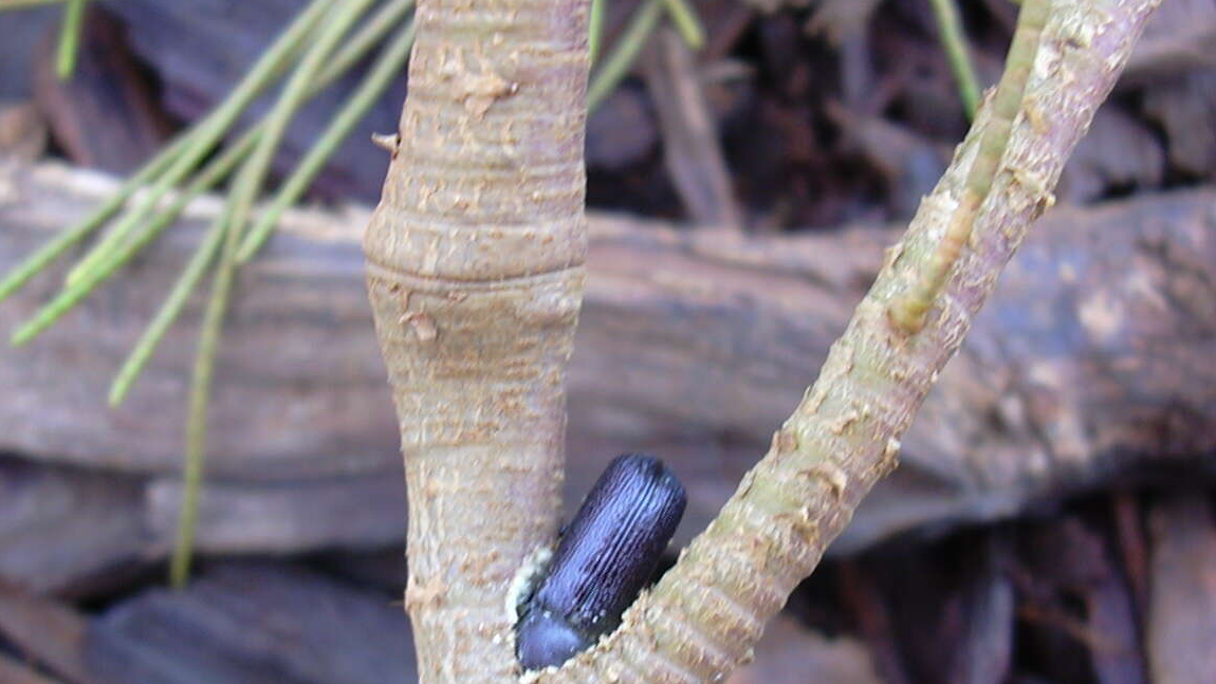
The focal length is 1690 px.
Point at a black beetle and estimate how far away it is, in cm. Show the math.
Position in the image: (601, 559)
Opposite edges: (528, 670), (662, 463)
Span in pixels = √((662 − 528)² + (670 − 463)²) = 247 px
Actual span ≈ 1.4 cm
Depth = focal length × actual span ÷ span in pixels = 1690 × 1.4 ÷ 247 = 9.6 cm
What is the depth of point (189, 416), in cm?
14.1
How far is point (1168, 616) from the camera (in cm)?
13.5
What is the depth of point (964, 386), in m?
0.134
